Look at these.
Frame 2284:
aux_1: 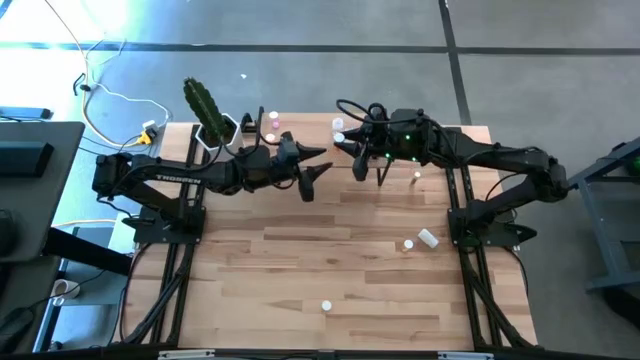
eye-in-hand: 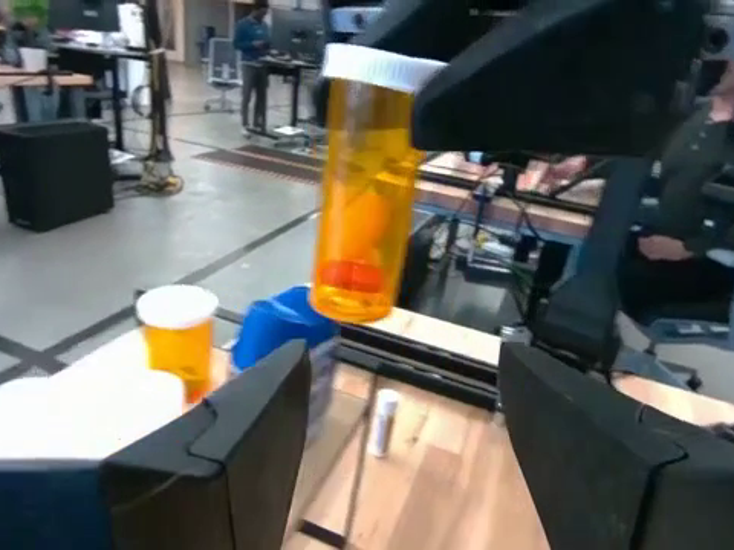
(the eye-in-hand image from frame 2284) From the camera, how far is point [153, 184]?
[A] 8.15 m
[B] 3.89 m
B
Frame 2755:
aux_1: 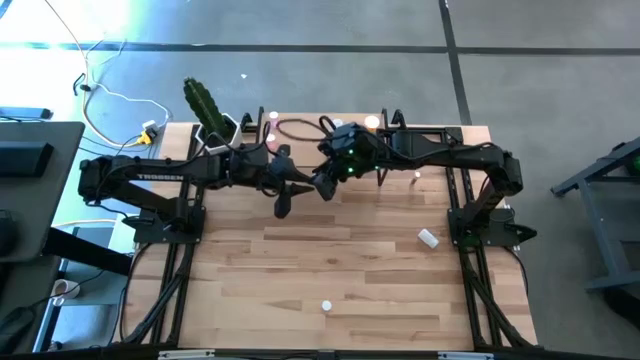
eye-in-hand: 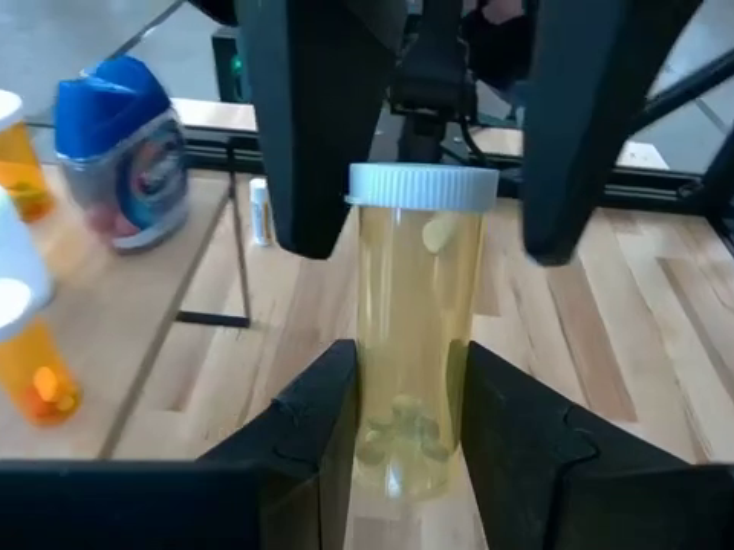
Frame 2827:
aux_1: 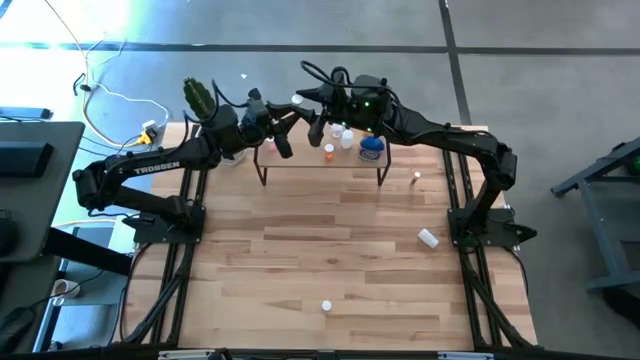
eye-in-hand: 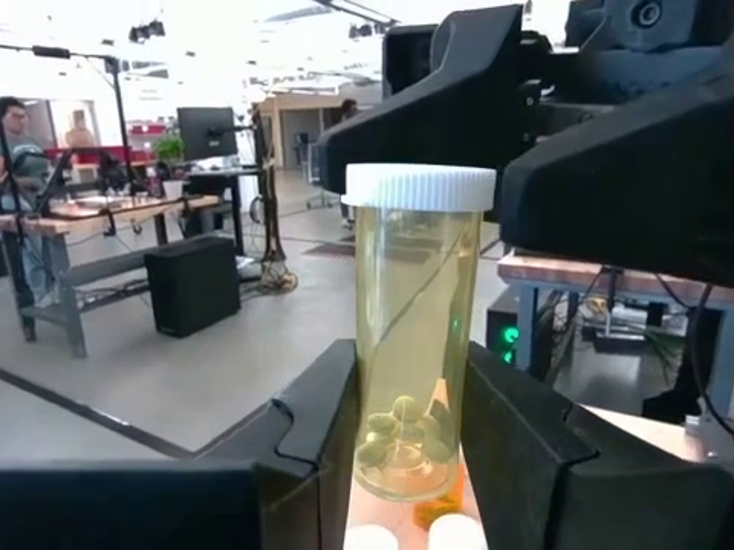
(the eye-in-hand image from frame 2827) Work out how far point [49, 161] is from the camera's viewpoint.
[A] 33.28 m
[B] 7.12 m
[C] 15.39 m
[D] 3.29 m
D
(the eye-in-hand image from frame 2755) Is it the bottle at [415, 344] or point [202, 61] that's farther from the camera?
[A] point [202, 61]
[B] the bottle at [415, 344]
A
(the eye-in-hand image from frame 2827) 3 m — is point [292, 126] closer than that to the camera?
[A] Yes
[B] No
B
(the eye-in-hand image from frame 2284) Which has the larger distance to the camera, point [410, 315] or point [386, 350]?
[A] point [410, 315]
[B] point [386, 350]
A
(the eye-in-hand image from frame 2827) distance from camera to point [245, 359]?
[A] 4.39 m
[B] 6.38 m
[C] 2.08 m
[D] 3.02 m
D
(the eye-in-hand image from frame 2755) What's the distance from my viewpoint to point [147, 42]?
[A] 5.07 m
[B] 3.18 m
B
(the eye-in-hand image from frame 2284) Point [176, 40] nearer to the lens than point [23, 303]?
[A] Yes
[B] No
B
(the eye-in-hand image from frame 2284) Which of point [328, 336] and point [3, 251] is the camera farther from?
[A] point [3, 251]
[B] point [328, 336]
A
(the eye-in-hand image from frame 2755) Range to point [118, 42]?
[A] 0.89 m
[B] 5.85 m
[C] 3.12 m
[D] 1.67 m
C
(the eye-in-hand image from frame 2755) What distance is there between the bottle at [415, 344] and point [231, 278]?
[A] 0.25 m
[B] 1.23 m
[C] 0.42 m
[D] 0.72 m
C
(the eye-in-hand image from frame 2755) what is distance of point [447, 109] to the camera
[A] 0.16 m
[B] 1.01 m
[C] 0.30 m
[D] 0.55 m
D
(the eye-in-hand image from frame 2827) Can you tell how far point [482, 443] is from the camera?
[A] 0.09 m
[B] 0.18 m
A
